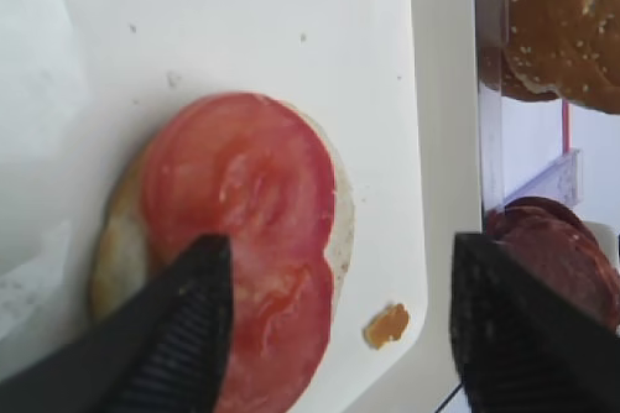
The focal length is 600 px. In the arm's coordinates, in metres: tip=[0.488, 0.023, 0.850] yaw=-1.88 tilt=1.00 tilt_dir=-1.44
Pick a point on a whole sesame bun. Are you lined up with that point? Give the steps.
Whole sesame bun: pixel (614, 14)
Spot straight below the gripper: (145, 245)
Error right in the picture ≈ 0.151 m
Error up in the picture ≈ 0.072 m
Picture right, in the arm's axes = (cos(yaw), sin(yaw)) = (cos(-1.88), sin(-1.88)) = (-0.304, -0.953)
Picture up, in the arm's axes = (-sin(yaw), cos(yaw)) = (0.953, -0.304)
Move = error right × picture right + error up × picture up = 0.151 × (-0.304, -0.953) + 0.072 × (0.953, -0.304) = (0.023, -0.166) m
New position = tip + move = (0.488, 0.023) + (0.023, -0.166) = (0.511, -0.143) m
Distance to move = √(0.023² + (-0.166)²) = 0.168 m
Lined up (within 0.02 m)? 0.168 ≥ 0.02, so no
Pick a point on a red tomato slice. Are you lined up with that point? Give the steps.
Red tomato slice: pixel (236, 166)
Spot straight below the gripper: (145, 245)
Error right in the picture ≈ 0.007 m
Error up in the picture ≈ 0.020 m
Picture right, in the arm's axes = (cos(yaw), sin(yaw)) = (cos(-1.88), sin(-1.88)) = (-0.304, -0.953)
Picture up, in the arm's axes = (-sin(yaw), cos(yaw)) = (0.953, -0.304)
Move = error right × picture right + error up × picture up = 0.007 × (-0.304, -0.953) + 0.020 × (0.953, -0.304) = (0.017, -0.013) m
New position = tip + move = (0.488, 0.023) + (0.017, -0.013) = (0.505, 0.010) m
Distance to move = √(0.017² + (-0.013)²) = 0.021 m
Lined up (within 0.02 m)? 0.021 ≥ 0.02, so no
